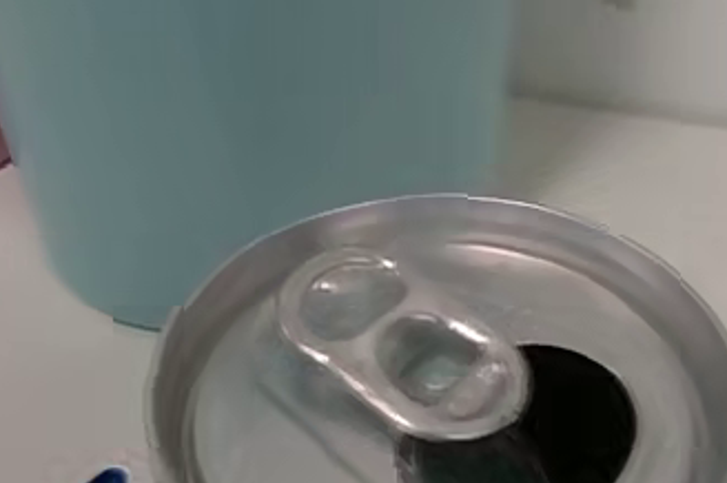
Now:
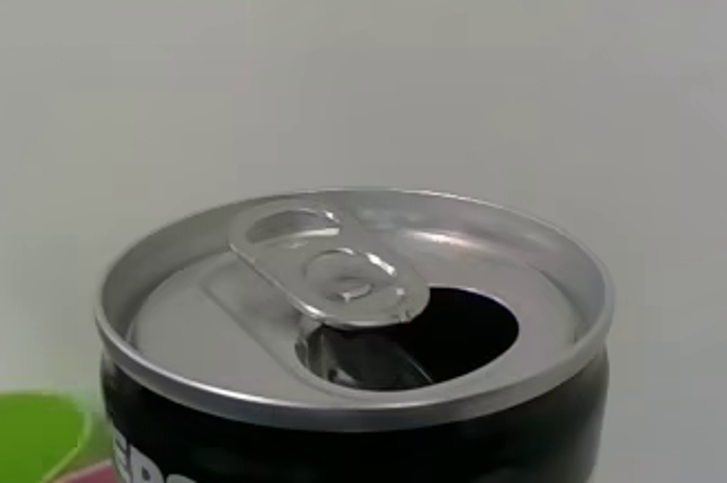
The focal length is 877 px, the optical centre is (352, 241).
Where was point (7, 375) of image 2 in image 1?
out of view
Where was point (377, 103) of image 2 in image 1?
out of view
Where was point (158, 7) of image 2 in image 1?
out of view
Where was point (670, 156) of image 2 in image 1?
out of view
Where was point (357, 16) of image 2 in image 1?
out of view
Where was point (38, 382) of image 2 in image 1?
out of view
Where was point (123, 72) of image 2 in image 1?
out of view
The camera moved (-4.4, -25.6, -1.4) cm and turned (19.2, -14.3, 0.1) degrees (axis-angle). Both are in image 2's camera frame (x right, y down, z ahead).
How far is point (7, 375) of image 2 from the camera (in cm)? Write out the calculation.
Same point in image 1: out of view, so can't triangulate
Depth ≈ 50.2 cm
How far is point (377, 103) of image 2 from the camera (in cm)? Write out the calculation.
Same point in image 1: out of view, so can't triangulate
Depth ≈ 35.9 cm
